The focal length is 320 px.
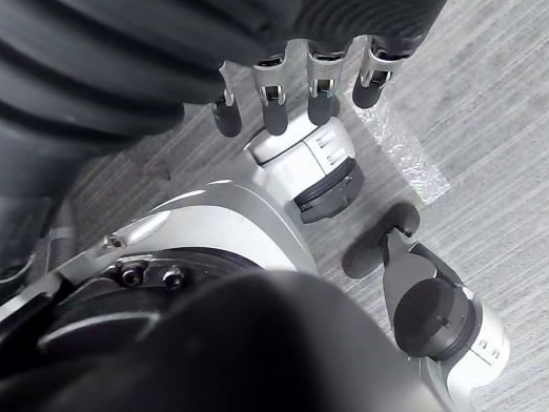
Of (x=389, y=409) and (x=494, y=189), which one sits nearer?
(x=389, y=409)

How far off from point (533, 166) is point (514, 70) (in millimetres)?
187

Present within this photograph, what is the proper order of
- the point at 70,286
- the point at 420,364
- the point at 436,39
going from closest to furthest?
the point at 70,286 < the point at 420,364 < the point at 436,39

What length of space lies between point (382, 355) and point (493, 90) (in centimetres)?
68.7

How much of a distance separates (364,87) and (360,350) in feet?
0.47

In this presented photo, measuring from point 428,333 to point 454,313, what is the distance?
0.04 m

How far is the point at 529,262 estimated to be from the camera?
2.199 feet

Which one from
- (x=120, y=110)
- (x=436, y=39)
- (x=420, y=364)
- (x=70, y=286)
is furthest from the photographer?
(x=436, y=39)

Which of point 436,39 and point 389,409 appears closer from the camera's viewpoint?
point 389,409

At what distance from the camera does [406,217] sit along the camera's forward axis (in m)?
0.66

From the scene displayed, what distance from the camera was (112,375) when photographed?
70 millimetres

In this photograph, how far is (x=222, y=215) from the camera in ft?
0.53

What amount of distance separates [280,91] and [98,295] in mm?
145

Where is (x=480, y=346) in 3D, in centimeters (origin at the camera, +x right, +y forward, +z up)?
(20.8, 32.6, -14.2)

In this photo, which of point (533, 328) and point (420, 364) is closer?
point (420, 364)

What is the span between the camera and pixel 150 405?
0.06m

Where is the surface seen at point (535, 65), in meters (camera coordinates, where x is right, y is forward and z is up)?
(0.483, 0.590, 0.260)

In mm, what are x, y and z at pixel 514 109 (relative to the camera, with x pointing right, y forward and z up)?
(455, 609, 183)

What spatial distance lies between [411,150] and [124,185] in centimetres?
61.1

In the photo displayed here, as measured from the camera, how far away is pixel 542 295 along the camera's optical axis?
2.250 ft

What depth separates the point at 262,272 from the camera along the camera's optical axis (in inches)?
3.88

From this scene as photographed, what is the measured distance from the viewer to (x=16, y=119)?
59 millimetres

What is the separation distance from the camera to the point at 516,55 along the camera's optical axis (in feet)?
1.93
